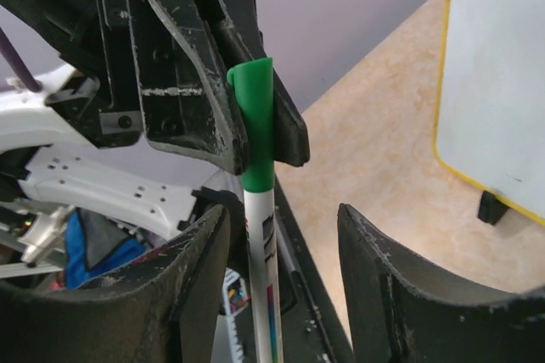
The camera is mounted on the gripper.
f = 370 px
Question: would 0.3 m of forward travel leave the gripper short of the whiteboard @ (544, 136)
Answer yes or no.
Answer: no

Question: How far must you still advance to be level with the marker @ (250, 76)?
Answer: Approx. 0.8 cm.

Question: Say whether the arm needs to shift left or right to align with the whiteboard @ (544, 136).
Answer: That's right.

